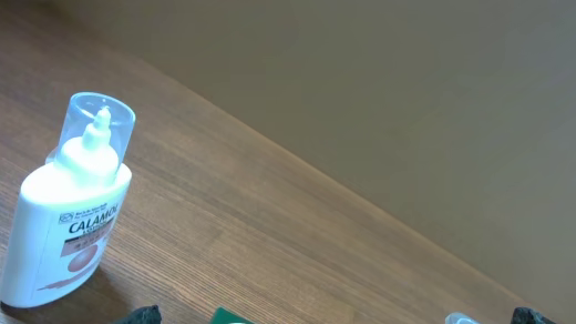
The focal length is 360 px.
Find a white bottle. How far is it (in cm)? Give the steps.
Location: (72, 193)
Edge pixels: (21, 187), (114, 221)
Size in the image = sqrt((114 - 21)^2 + (221 - 187)^2) = 99 px
True size ≈ 5.3 cm
Distance from the camera = focal length * true size / size in the image = 360 * 5.3 / 99 = 19.3 cm
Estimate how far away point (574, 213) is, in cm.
59.9
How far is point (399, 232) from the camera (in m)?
0.606
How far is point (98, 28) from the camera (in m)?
0.573
